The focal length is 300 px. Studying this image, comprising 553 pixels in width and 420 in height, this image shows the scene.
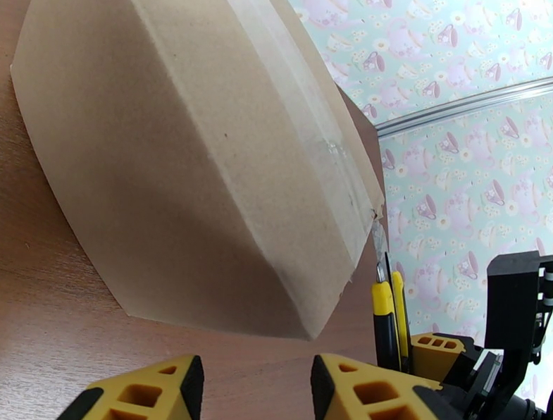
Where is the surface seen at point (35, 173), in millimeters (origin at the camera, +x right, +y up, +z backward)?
(-176, 28, -160)

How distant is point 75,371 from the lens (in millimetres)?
152

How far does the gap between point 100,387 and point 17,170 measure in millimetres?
184

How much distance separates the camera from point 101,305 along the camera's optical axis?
0.608 ft

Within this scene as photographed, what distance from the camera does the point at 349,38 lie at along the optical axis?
52.9 cm

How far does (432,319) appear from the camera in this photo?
23.64 inches

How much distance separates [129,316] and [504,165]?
0.814 meters

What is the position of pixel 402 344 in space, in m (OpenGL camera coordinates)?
(0.091, -0.094, -0.180)

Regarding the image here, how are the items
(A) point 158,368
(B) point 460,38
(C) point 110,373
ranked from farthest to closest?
(B) point 460,38, (C) point 110,373, (A) point 158,368

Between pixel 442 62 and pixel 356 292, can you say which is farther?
pixel 442 62

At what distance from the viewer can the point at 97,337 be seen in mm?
175

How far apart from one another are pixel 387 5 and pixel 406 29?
0.076m

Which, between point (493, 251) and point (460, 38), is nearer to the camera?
point (460, 38)

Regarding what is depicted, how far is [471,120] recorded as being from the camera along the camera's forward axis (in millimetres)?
648

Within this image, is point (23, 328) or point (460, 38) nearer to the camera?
point (23, 328)

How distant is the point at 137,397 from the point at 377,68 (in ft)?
2.364

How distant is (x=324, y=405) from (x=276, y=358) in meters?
0.262

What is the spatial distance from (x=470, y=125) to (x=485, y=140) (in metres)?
0.065

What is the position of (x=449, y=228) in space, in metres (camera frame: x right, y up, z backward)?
(0.432, -0.043, -0.640)

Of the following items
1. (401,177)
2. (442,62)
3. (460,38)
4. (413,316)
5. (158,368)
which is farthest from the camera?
(401,177)

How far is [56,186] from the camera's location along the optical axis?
157mm

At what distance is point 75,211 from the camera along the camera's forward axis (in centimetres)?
15.6

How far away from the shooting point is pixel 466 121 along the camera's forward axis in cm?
65.8
